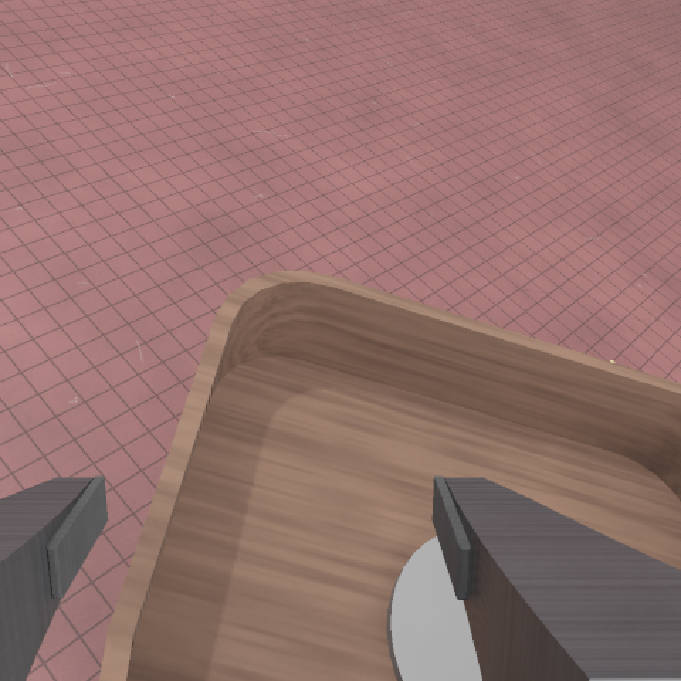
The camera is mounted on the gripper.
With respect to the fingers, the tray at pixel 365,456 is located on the right.
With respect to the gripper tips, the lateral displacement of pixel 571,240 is 16.3 centimeters to the right.
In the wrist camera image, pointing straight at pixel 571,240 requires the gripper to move up.
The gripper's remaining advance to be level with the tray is 13.8 centimeters.
